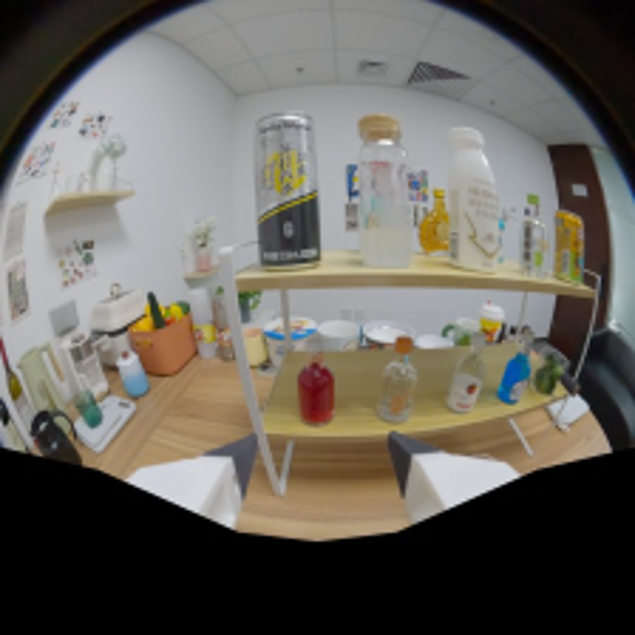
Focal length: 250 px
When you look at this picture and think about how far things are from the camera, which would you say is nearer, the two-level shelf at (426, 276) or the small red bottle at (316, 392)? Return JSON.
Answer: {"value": "two-level shelf"}
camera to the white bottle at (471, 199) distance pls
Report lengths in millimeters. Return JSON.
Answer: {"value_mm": 167}
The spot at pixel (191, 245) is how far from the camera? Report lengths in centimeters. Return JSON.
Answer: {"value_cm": 128.9}
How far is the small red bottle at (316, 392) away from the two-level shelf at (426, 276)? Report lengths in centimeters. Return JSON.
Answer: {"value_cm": 15.0}
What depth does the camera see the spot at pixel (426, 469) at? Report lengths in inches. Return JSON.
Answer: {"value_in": 3.1}
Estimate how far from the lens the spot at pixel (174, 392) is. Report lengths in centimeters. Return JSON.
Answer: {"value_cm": 55.3}
